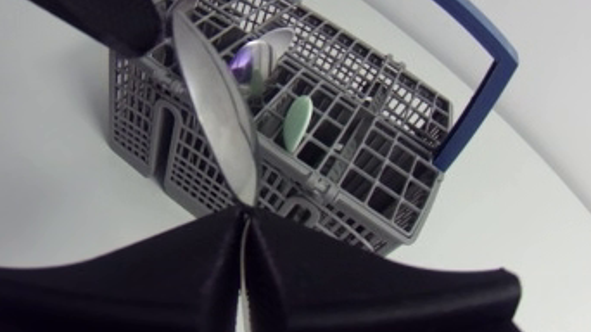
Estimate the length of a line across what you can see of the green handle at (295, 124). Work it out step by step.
Real size ≈ 3.0 cm
Edges: (285, 149), (307, 96)
Size in pixels = √((307 − 285)² + (149 − 96)²) = 57 px
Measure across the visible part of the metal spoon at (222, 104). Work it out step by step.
Real size ≈ 1.3 cm
Edges: (195, 117), (243, 96)
Size in pixels = √((243 − 195)² + (117 − 96)²) = 52 px
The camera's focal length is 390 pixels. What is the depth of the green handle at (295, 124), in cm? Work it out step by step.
Distance = focal length × real size / size in pixels = 390 × 3.0 / 57 = 20.5 cm
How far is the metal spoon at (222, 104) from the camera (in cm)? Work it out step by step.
Distance = focal length × real size / size in pixels = 390 × 1.3 / 52 = 9.8 cm
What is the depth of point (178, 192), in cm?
28.7
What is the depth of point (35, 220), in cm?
25.0
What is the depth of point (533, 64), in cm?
47.6
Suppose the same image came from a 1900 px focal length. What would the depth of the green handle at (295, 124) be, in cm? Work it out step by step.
Distance = focal length × real size / size in pixels = 1900 × 3.0 / 57 = 100.0 cm
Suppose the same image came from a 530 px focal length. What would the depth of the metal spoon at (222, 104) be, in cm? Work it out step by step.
Distance = focal length × real size / size in pixels = 530 × 1.3 / 52 = 13.2 cm
